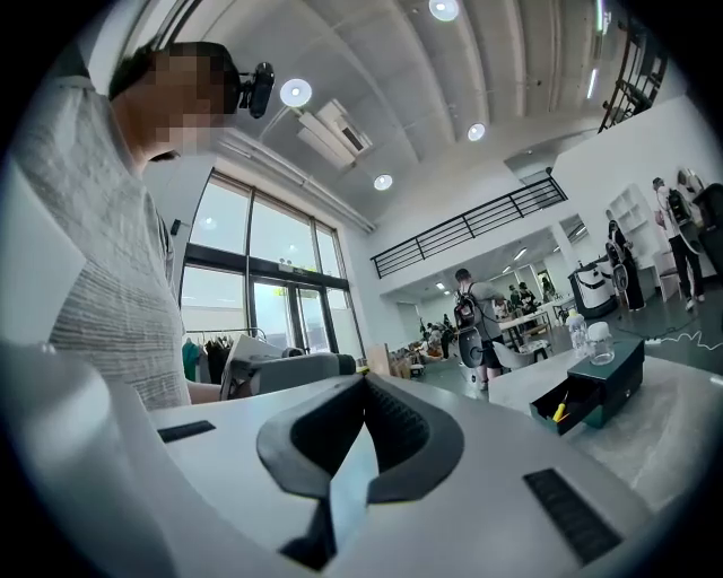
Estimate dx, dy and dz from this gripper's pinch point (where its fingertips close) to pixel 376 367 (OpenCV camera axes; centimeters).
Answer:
(23.5, 153.3, 317.1)

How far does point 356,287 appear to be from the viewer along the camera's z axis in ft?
14.14

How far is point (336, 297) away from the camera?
158.09 inches

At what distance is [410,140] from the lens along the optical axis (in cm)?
390.3

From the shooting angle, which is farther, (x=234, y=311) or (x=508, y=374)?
(x=234, y=311)

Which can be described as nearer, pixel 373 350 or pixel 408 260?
pixel 373 350

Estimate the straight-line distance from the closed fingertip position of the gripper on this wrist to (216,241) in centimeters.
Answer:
320.6

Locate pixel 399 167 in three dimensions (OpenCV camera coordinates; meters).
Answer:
(1.049, -3.797, 4.569)

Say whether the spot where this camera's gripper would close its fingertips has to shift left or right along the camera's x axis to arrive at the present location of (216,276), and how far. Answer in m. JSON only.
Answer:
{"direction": "left", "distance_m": 2.185}

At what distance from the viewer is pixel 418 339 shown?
6.33 meters

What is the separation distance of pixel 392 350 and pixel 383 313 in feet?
3.67

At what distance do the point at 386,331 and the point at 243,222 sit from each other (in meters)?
4.36

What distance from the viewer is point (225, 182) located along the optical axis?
7.919 ft

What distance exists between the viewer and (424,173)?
475.0 cm

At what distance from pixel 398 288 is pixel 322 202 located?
328.6 cm

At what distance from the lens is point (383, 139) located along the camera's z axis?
359.2 centimetres

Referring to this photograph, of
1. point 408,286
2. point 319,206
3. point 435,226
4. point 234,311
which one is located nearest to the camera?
point 234,311

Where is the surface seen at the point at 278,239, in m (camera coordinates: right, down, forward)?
(-1.765, -1.011, 3.155)

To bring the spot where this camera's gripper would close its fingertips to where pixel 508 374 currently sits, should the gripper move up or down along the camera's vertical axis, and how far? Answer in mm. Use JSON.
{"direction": "down", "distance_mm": 446}

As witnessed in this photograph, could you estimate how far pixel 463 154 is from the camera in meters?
4.07

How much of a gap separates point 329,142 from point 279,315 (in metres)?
3.85

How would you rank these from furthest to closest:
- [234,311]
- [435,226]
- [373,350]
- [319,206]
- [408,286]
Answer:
[408,286] → [435,226] → [319,206] → [373,350] → [234,311]

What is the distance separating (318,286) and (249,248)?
1.55 m

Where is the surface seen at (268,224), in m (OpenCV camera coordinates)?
(-1.973, -1.334, 3.053)

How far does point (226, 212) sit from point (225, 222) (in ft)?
0.77

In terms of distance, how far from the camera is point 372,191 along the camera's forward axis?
5.06 metres

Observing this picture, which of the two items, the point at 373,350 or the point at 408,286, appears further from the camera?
the point at 408,286
